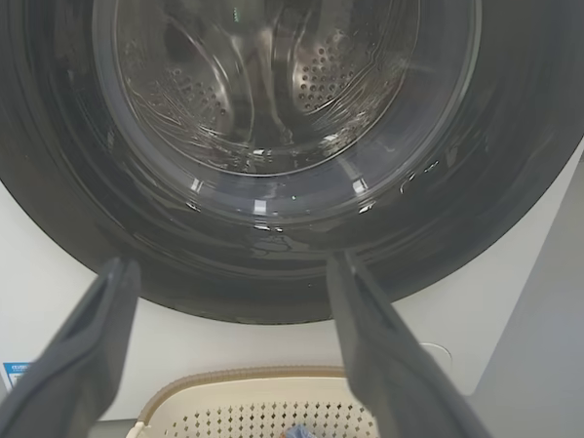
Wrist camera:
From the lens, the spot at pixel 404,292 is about 475 millimeters away.
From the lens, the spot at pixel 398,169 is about 448 millimeters away.
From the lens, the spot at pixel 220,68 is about 414 millimeters away.
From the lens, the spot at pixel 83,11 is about 321 millimeters away.
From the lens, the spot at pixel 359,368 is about 91 millimeters away.
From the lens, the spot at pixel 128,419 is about 600 millimeters away.
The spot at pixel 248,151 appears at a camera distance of 459 millimeters.
